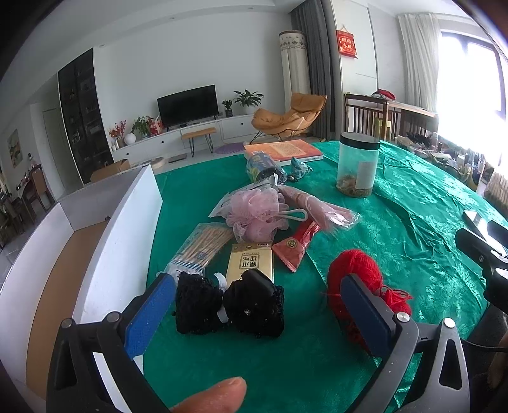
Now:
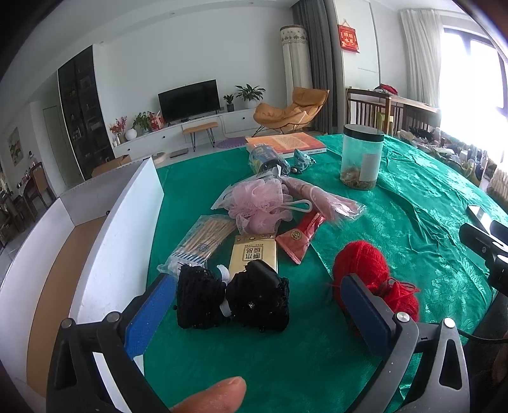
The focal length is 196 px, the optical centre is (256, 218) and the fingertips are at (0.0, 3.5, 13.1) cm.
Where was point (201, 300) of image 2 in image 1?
[200, 306]
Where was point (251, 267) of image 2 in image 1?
[247, 276]
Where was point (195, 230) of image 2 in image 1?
[193, 238]
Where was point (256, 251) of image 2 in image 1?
[252, 259]
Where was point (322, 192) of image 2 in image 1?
[318, 201]
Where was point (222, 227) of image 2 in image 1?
[220, 235]
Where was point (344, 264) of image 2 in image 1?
[337, 272]
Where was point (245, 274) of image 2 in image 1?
[242, 282]
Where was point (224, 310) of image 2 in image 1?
[221, 316]
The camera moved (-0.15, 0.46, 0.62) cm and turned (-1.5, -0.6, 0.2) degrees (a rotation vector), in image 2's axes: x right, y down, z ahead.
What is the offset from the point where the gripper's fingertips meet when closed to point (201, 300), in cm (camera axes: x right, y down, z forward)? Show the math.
Same point in image 1: (200, 306)
Lens distortion: too large to triangulate
Estimated depth ≈ 16.5 cm
Right of the camera ≈ -5.1 cm
Down from the camera ≈ 7.5 cm
Offset = (right, down, depth) - fingertips = (-5.1, 7.5, 16.5) - (0.0, 3.5, 13.1) = (-5.1, 4.0, 3.4) cm
If I closed now, would that point be between the fingertips? no
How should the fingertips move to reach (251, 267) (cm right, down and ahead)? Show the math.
Same point in image 1: (247, 276)
Lens distortion: small
With the camera's turn undone = (247, 276) rotated by (1.5, 0.6, -0.2) degrees = (249, 270)
Parallax in y = 270 - 267 = 3 px, too small to triangulate
Estimated depth ≈ 15.4 cm
Right of the camera ≈ -0.4 cm
Down from the camera ≈ 4.0 cm
Offset = (right, down, depth) - fingertips = (-0.4, 4.0, 15.4) - (0.0, 3.5, 13.1) = (-0.4, 0.5, 2.3) cm
If I closed now, would that point be between the fingertips? no
